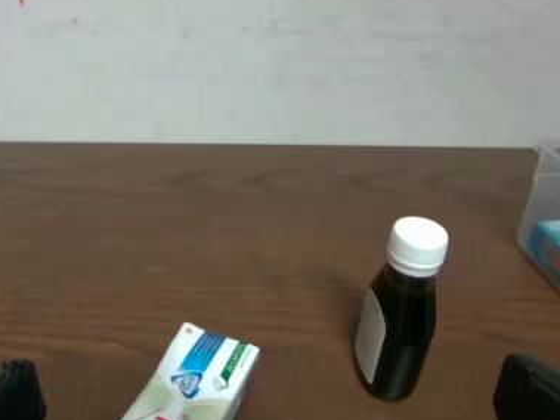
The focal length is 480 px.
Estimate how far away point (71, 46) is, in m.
0.55
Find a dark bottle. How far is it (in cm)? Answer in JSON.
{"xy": [396, 318], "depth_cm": 26.5}
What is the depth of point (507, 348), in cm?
33.7
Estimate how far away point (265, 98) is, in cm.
59.5
